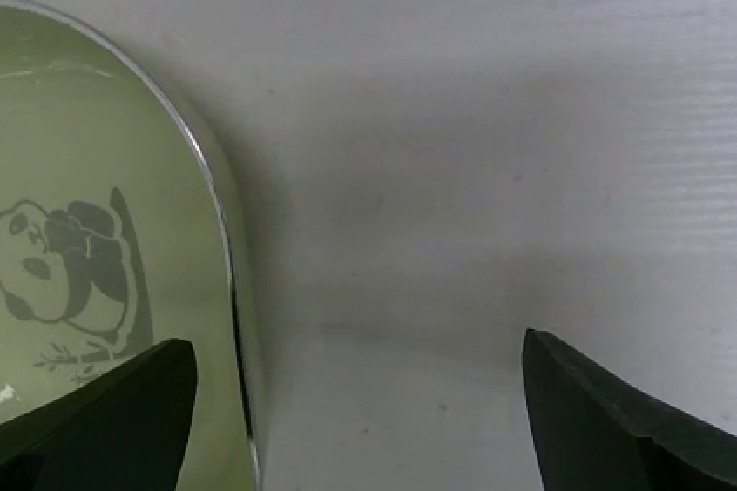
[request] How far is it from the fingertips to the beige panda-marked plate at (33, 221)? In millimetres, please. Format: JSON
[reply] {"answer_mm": 98}
